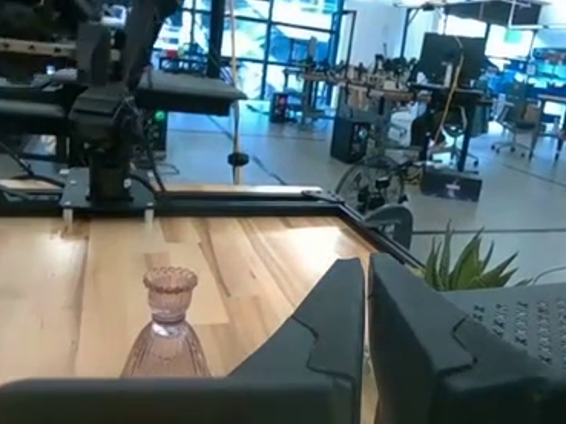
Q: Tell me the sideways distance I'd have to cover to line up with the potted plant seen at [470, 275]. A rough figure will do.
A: Looks like 113 millimetres to the right.
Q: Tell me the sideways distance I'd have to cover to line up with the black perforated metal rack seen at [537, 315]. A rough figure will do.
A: Looks like 113 millimetres to the right.
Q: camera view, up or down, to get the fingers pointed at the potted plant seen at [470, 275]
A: Camera frame says down.
